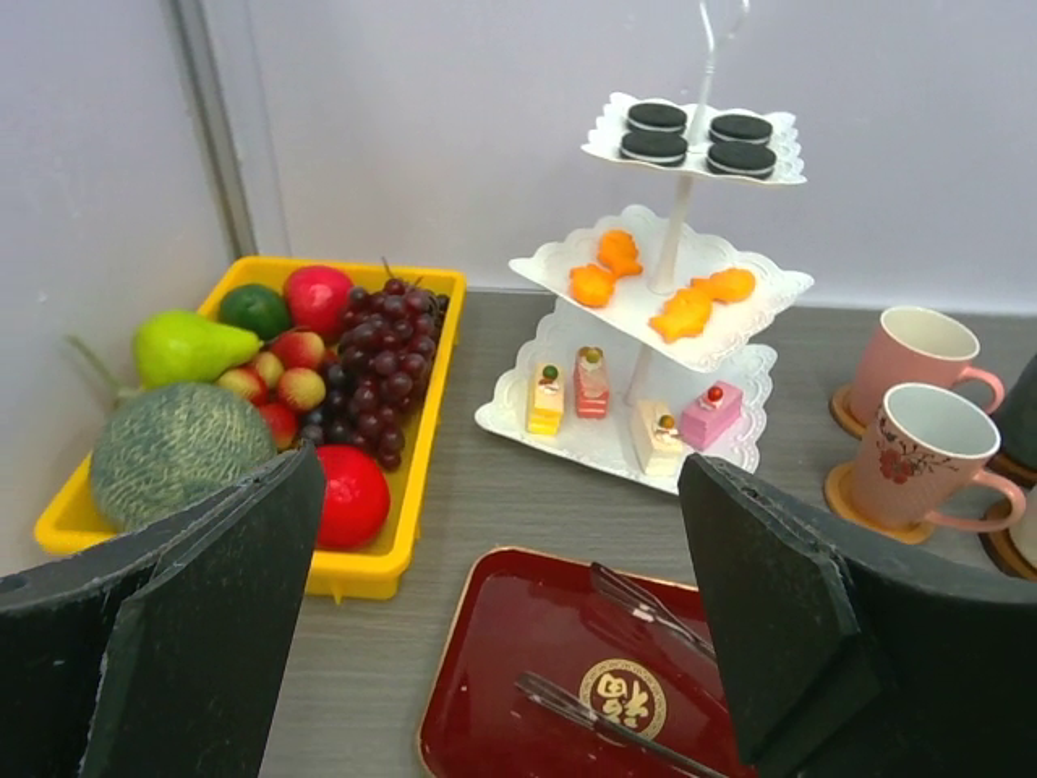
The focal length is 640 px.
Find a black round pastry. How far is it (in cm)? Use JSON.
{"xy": [733, 158], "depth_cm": 42.1}
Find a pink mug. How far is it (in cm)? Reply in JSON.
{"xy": [913, 482], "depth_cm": 47.4}
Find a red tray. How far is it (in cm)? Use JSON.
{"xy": [530, 615], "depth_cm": 45.0}
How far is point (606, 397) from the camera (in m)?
0.59
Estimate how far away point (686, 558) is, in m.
0.49
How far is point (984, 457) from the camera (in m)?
0.45
